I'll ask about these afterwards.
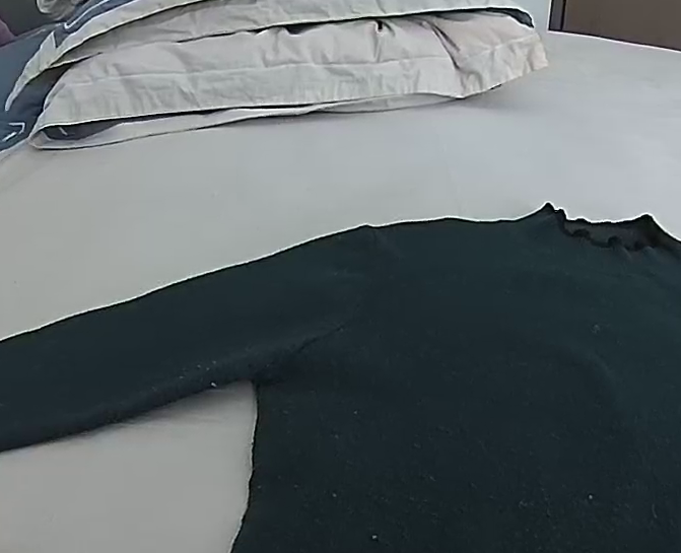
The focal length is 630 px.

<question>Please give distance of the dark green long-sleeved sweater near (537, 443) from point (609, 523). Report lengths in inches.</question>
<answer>2.4 inches</answer>
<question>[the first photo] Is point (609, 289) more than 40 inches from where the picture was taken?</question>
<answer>nope</answer>
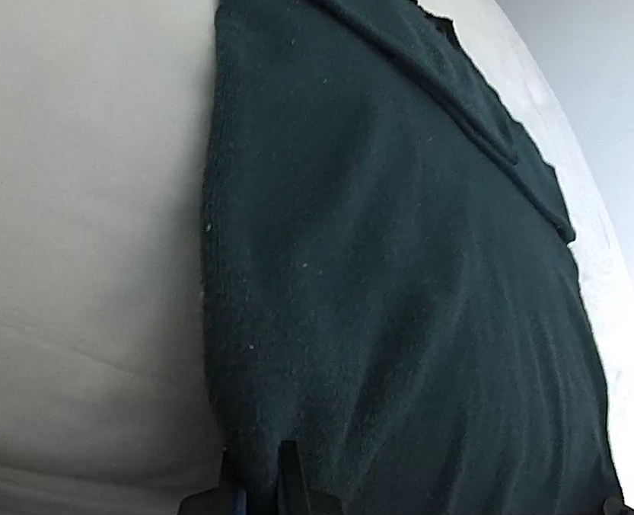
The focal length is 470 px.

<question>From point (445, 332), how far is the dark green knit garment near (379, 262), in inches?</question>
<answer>1.8 inches</answer>
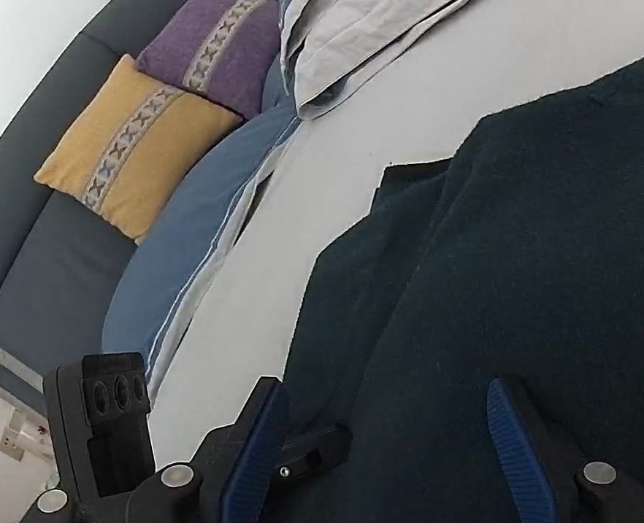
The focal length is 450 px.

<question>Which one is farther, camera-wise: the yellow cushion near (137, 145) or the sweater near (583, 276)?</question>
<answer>the yellow cushion</answer>
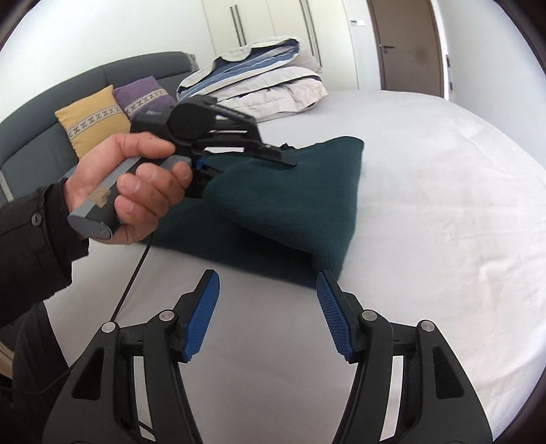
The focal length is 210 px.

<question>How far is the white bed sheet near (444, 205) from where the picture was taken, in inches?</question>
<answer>9.5 inches</answer>
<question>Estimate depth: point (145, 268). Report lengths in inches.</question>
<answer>10.2 inches</answer>
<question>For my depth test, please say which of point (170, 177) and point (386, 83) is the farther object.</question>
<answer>point (386, 83)</answer>
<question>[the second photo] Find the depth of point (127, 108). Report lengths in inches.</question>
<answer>5.9 inches</answer>
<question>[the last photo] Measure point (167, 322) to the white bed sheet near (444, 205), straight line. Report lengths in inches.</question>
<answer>14.1 inches</answer>
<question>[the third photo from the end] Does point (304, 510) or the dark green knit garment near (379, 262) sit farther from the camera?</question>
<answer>the dark green knit garment near (379, 262)</answer>
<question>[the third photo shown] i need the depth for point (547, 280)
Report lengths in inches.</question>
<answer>5.2 inches</answer>
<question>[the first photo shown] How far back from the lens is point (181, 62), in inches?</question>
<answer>32.1 inches</answer>
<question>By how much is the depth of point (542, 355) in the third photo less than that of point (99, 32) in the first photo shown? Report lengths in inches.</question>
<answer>28.5 inches</answer>
